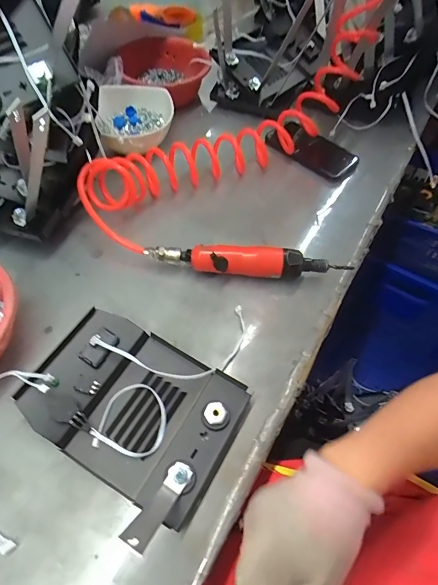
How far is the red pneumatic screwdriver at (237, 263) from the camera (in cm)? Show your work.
Edges: (154, 259), (349, 265)
Actual size across the line of sight ≈ 25.9 cm
Size in pixels = √((349 − 154)² + (265 − 259)²) = 195 px
Focal length ≈ 370 px
Depth = focal length × actual size / size in pixels = 370 × 25.9 / 195 = 49.1 cm
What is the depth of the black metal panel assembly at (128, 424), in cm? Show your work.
Edges: (56, 347), (209, 485)
Actual size across the line of sight ≈ 21.6 cm
Size in pixels = √((209 − 56)² + (485 − 347)²) = 206 px
Depth = focal length × actual size / size in pixels = 370 × 21.6 / 206 = 38.8 cm
